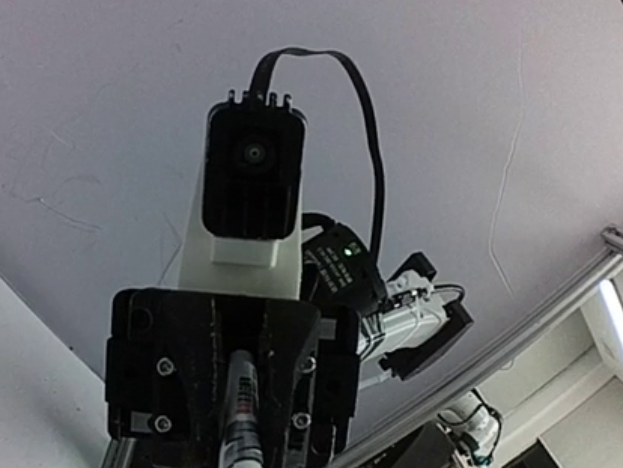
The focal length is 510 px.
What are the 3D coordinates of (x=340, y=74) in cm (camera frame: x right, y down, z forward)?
(4.0, -20.0, 62.6)

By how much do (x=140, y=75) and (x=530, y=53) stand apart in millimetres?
523

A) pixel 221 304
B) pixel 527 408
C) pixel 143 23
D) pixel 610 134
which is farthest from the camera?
pixel 527 408

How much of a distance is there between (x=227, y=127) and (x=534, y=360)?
18.877 feet

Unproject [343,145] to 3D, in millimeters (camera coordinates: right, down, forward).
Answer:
(42, -113, 649)

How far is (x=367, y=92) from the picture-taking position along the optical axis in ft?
2.084

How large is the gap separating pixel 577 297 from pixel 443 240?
252mm

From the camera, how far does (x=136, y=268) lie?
2.169 feet

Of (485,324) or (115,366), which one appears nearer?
(115,366)

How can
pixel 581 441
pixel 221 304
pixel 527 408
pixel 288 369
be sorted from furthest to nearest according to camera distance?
pixel 527 408
pixel 581 441
pixel 221 304
pixel 288 369

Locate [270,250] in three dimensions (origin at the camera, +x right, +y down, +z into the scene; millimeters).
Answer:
(-16, 6, 198)

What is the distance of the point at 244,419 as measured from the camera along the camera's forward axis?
0.119 metres

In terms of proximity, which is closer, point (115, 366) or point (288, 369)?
point (288, 369)

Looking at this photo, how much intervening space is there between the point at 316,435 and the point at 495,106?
588mm

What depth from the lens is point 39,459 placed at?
1.505ft

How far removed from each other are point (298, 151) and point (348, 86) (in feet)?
1.556

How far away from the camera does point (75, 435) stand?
1.763 feet

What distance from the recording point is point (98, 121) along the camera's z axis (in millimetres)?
608

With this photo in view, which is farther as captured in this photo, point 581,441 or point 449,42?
point 581,441

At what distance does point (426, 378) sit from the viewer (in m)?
0.757

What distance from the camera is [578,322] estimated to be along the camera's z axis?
5.124 meters

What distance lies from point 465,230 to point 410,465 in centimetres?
87.7

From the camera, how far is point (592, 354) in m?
5.164
